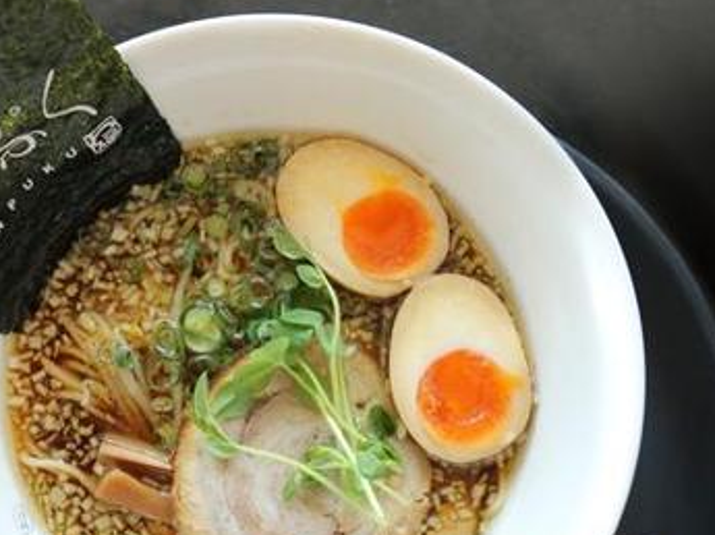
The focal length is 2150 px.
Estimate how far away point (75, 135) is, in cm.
61.1
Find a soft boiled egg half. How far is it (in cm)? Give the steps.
Location: (459, 370)
Edges: (438, 274), (477, 459)
Size in the image = sqrt((477 - 438)**2 + (459 - 274)**2) = 189 px
Actual size ~ 5.6 cm
Distance = focal length * actual size / size in the image = 2150 * 5.6 / 189 = 63.7 cm
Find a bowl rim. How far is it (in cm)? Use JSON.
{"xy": [602, 504], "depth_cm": 60.7}
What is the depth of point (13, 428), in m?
0.659
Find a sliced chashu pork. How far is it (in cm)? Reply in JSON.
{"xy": [303, 527], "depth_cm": 66.1}
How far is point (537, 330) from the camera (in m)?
0.637
